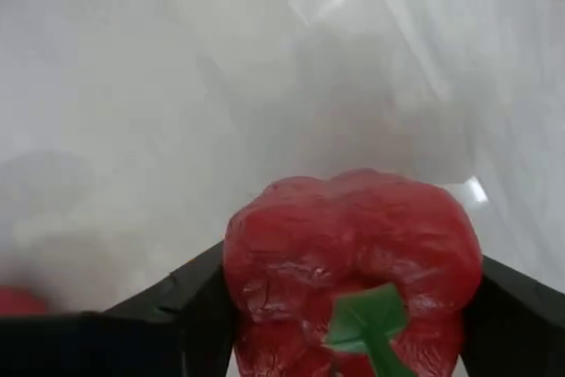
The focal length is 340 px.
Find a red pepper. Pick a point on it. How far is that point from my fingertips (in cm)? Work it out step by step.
Where the fingertips would meet: at (347, 247), depth ~ 10.9 cm
Red pepper: at (367, 229), depth ~ 7.5 cm
Forward = object depth - fingertip depth = 7.5 - 10.9 = -3.4 cm
Right of the fingertips ~ 0.1 cm
Down from the fingertips ~ -1.0 cm
Distance = sqrt(forward**2 + right**2 + down**2) = sqrt((-3.4)**2 + 0.1**2 + (-1.0)**2) = 3.5 cm
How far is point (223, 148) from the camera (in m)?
0.158
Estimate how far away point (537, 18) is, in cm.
12.9
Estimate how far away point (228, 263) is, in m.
0.077
